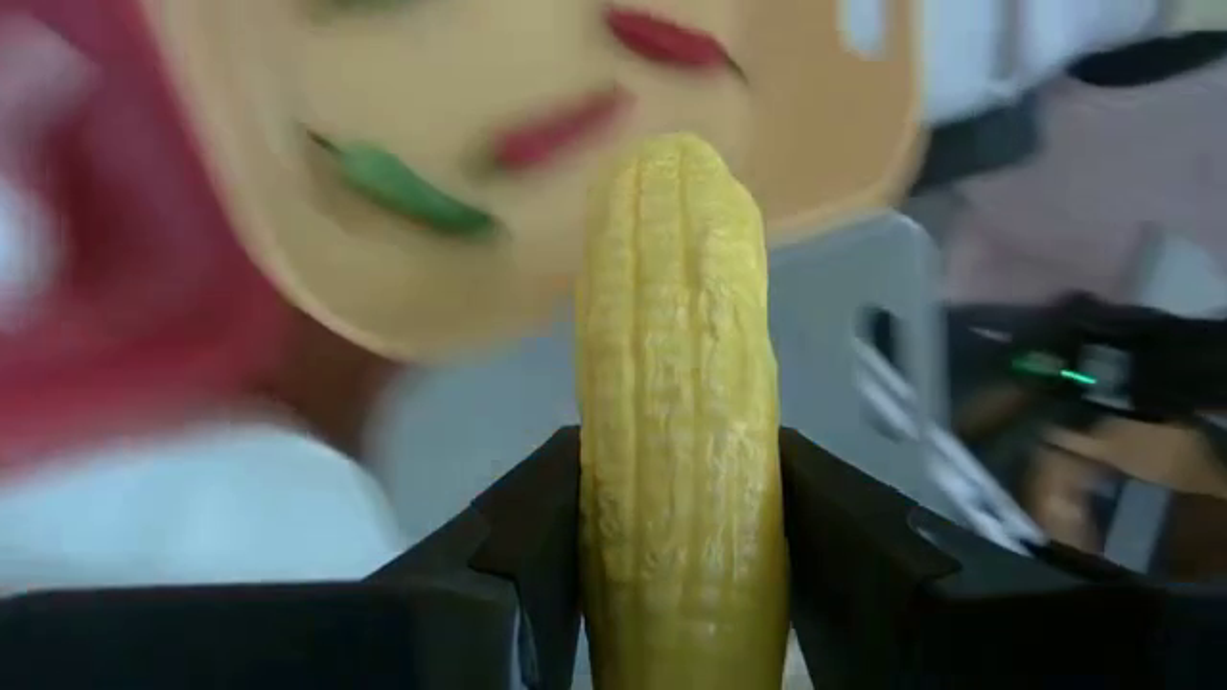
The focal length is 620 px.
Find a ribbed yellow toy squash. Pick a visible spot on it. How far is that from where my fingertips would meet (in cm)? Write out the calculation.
Where the fingertips would meet: at (677, 460), depth ≈ 11.0 cm
Ribbed yellow toy squash: at (679, 401), depth ≈ 8.3 cm
Forward = object depth - fingertip depth = 8.3 - 11.0 = -2.7 cm
Right of the fingertips ≈ -0.2 cm
Down from the fingertips ≈ -1.2 cm
Straight-line distance = √(forward² + right² + down²) = √((-2.7)² + (-0.2)² + (-1.2)²) = 3.0 cm
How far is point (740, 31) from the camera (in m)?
0.243
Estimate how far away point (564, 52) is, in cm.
21.8
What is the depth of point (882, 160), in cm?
20.5
